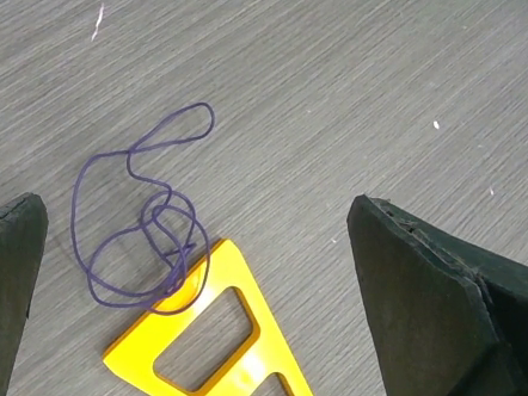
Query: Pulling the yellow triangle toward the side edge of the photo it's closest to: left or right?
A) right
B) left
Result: B
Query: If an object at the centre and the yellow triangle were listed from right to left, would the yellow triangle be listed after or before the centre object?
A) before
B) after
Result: B
